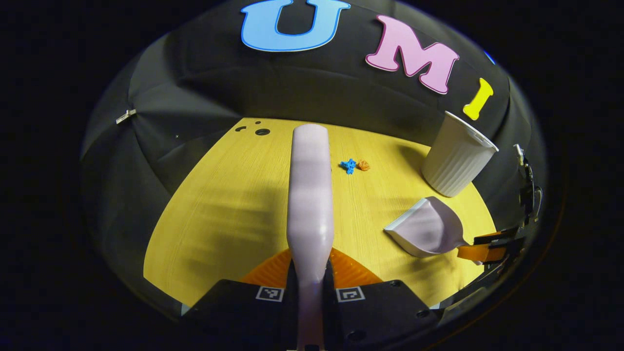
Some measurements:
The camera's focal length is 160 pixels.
What is the depth value of the small broom at 310,195, in centimetres?

11.0

Looking at this photo, what's the depth of the dustpan at 426,229, in centimetres?

27.5

Of the two, the orange scrap at 364,165 and the spot at pixel 370,242, which is closest to the camera?

spot at pixel 370,242

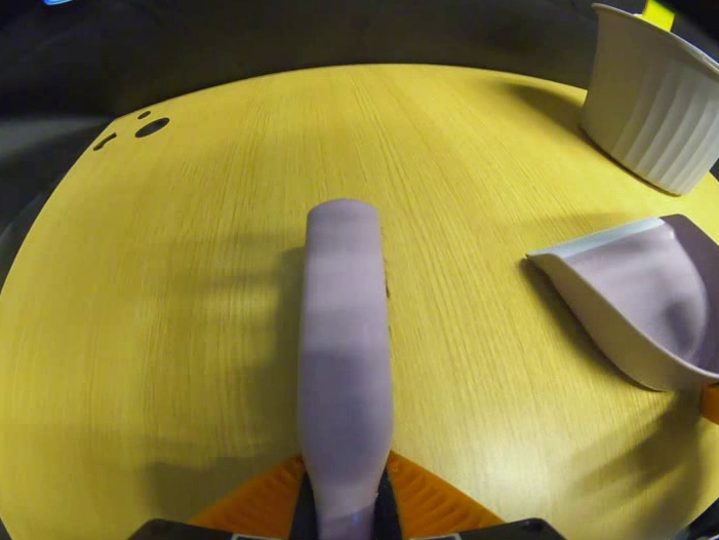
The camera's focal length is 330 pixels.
What is the depth value of the spot at pixel 601,310, in centimetres?

15.1

Looking at this photo, what's the depth of the small broom at 345,342, in centimetres?

10.9

Of the two, the yellow desktop at 152,321 and the spot at pixel 146,427, which is closest to the camera?

spot at pixel 146,427

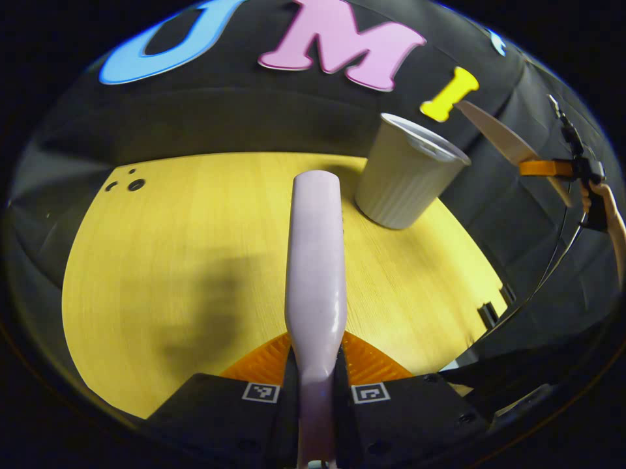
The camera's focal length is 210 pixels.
What is the depth value of the ribbed white garbage bin at 403,176, in centimetres?

35.4

Looking at this photo, what's the depth of the pale broom handle at 315,260, in centimetres?

11.2

Of the two, the spot at pixel 448,146 and the spot at pixel 317,207, which is closest to the camera?

spot at pixel 317,207

